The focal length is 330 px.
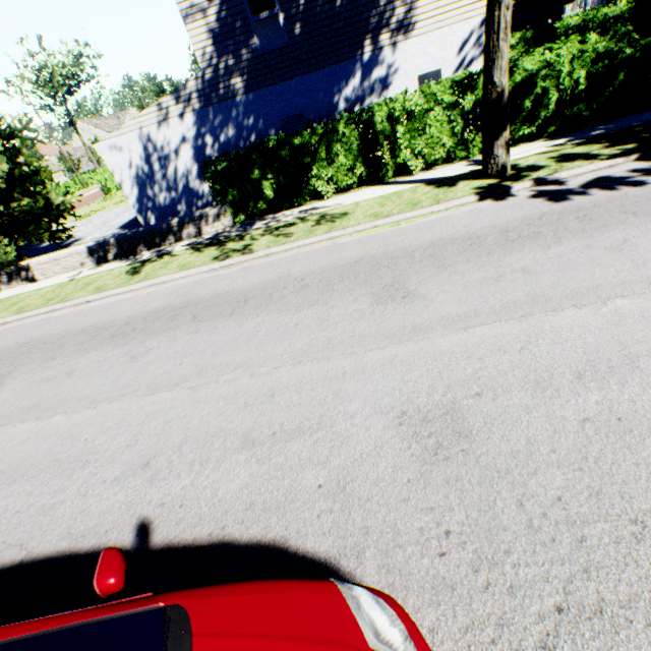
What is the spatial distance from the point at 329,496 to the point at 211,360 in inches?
121

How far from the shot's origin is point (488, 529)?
2.49 meters

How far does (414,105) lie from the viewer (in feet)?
30.1

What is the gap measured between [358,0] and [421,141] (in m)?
5.15

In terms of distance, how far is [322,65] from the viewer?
11203mm

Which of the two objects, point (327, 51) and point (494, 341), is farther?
point (327, 51)

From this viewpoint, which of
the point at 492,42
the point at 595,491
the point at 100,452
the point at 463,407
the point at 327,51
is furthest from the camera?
the point at 327,51

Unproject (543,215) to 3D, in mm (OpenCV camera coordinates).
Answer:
(4171, -2110, 6223)

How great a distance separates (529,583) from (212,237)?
10819 millimetres

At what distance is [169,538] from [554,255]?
6246 mm

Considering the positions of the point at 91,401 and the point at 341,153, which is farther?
the point at 341,153

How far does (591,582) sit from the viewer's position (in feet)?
6.95

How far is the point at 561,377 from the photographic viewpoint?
3.35 metres

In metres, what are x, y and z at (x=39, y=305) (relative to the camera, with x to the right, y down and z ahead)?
(-8.39, -0.58, 9.54)

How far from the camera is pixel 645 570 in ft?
6.89

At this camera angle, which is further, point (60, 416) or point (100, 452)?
point (60, 416)

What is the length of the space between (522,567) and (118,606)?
2506 millimetres

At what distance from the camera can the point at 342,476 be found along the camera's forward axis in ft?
10.2

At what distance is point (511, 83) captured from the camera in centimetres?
900

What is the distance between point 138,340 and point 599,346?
7.25 metres

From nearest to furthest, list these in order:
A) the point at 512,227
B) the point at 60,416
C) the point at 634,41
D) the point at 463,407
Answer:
the point at 463,407
the point at 60,416
the point at 512,227
the point at 634,41

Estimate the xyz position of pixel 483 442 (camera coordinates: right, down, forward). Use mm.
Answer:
(1467, 1090, 3020)

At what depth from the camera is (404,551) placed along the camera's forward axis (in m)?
2.51
